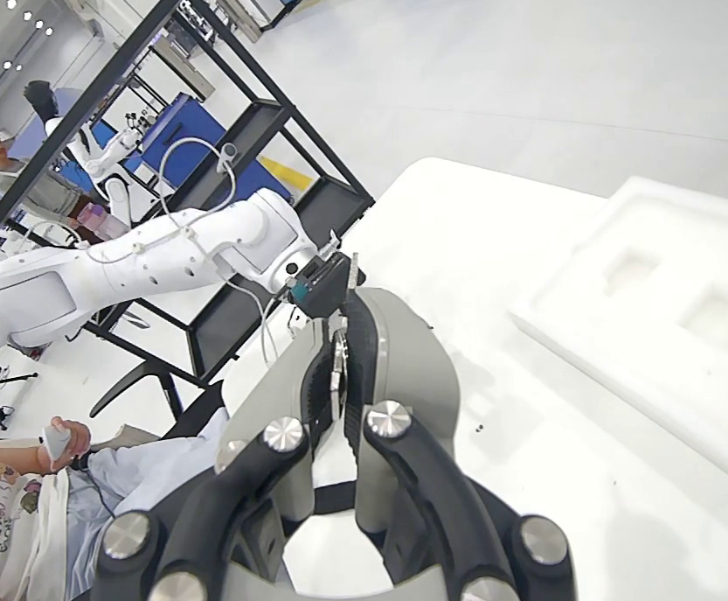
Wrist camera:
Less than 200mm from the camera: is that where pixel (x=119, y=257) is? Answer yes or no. no
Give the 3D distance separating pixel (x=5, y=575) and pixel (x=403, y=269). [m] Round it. Around 0.88m, point to point.
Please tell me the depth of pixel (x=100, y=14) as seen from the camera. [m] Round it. It's about 5.34m away.
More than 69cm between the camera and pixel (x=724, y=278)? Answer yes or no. no
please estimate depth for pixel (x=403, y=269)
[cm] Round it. Pixel (x=403, y=269) sits about 68cm away.
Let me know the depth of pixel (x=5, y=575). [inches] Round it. Somewhere near 26in.
